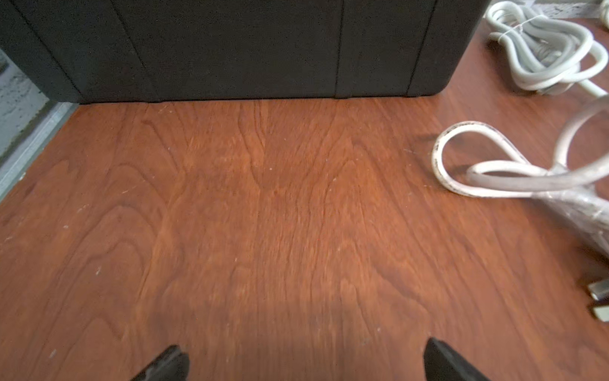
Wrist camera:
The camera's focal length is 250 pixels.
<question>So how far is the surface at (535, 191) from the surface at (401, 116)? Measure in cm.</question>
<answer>roughly 11.6 cm</answer>
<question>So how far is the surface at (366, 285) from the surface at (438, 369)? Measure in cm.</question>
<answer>roughly 6.0 cm</answer>
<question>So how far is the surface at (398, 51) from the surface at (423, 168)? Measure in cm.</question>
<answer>roughly 9.5 cm</answer>
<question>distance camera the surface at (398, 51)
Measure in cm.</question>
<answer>roughly 21.4 cm</answer>
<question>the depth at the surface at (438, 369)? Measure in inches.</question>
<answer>roughly 3.3 in</answer>
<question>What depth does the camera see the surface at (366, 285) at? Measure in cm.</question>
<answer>roughly 14.3 cm</answer>
